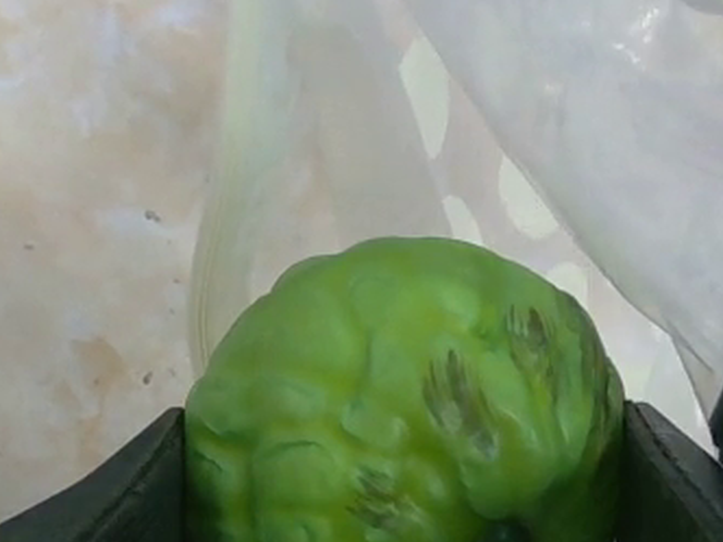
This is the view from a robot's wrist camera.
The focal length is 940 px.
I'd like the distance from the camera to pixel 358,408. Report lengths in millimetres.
About 118mm.
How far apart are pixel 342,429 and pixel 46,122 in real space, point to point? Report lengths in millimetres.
About 265mm.
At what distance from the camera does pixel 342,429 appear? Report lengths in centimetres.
About 11.7cm.
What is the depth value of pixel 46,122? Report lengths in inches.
About 13.7in.
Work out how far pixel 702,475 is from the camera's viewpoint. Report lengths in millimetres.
About 109mm.
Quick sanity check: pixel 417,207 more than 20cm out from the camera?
Yes.
